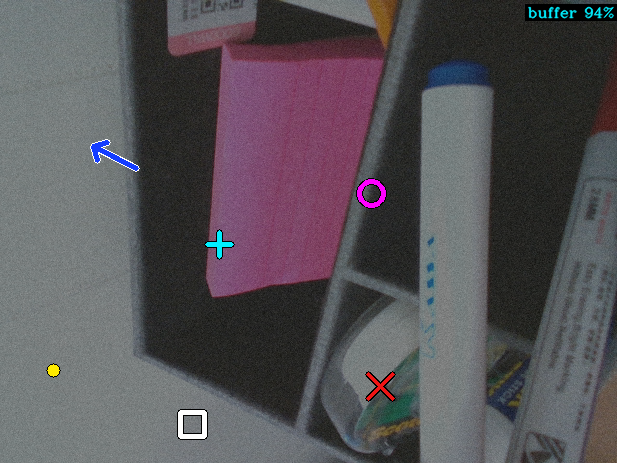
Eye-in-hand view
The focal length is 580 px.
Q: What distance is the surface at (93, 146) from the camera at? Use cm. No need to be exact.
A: It's about 19 cm away.
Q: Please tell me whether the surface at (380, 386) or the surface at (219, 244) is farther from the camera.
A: My answer is the surface at (219, 244).
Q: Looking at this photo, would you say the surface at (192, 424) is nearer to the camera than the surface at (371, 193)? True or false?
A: false
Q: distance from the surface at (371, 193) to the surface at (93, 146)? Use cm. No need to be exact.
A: That's roughly 10 cm.
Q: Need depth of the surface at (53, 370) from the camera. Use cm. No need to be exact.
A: That's 26 cm.
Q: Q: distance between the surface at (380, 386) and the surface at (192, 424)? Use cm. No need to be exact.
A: Roughly 27 cm in a straight line.
